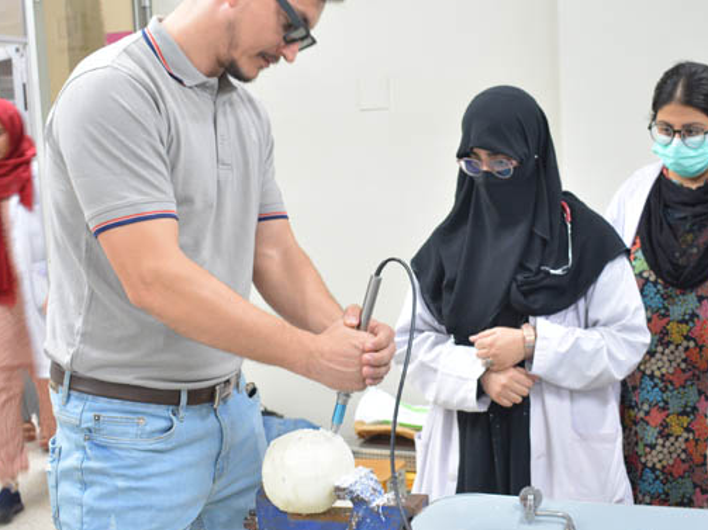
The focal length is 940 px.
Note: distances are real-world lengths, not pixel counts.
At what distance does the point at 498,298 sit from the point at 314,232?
6.39ft

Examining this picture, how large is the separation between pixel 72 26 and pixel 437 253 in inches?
92.8

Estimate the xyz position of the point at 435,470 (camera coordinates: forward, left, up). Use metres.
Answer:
(1.97, -0.17, -0.43)

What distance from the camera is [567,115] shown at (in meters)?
3.16

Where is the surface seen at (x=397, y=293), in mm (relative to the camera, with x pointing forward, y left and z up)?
(3653, -170, -109)

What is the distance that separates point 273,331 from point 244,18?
46 centimetres

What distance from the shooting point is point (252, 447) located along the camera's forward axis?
4.92 feet

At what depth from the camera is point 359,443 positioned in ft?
10.8

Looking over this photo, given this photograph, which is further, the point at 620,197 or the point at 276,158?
the point at 276,158

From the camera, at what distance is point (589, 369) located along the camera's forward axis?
185cm

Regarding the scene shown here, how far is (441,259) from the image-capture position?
6.69ft

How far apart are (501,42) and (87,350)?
2.44 metres

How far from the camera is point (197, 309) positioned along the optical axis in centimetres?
123

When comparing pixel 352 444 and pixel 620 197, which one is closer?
pixel 620 197

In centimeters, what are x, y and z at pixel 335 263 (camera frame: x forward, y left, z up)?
(380, 7, 1)

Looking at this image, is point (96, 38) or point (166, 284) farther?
point (96, 38)

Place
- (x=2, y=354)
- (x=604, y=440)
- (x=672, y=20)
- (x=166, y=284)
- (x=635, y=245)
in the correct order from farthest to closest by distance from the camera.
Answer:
(x=2, y=354)
(x=672, y=20)
(x=635, y=245)
(x=604, y=440)
(x=166, y=284)

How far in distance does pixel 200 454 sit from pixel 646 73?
2.21 meters

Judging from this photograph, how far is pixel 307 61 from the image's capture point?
12.3ft

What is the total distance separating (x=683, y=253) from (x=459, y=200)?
0.57 meters

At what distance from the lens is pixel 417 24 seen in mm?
3537

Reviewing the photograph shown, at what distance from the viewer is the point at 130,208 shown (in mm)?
1219

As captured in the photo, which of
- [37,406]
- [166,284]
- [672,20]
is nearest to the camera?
[166,284]
